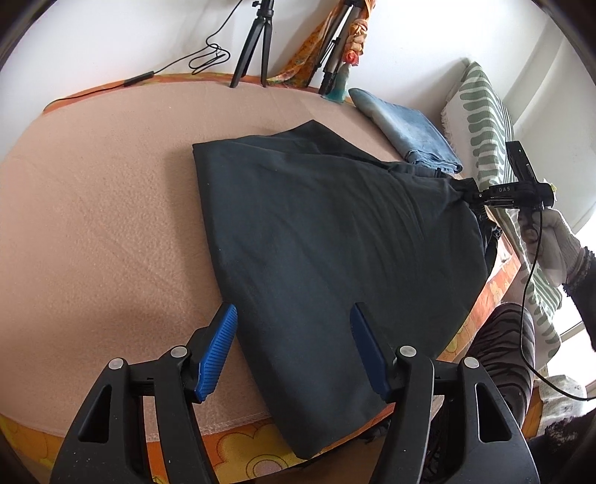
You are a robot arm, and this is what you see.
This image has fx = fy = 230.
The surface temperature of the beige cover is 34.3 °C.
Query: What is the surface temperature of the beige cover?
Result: The surface temperature of the beige cover is 34.3 °C.
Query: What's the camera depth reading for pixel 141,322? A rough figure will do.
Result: It's 12 cm away.
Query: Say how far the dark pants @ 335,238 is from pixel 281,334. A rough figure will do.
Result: About 10 cm.
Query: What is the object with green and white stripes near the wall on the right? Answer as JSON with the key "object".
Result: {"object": "pillow"}
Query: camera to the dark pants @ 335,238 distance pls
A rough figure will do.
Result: 20 cm, roughly.
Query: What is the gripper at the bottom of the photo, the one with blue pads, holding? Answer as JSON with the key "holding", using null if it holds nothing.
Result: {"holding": null}
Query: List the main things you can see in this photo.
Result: There is a dark garment on a beige cover, folded blue denim, a striped pillow, tripod legs, a black cable, two grippers and a person's gloved hand.
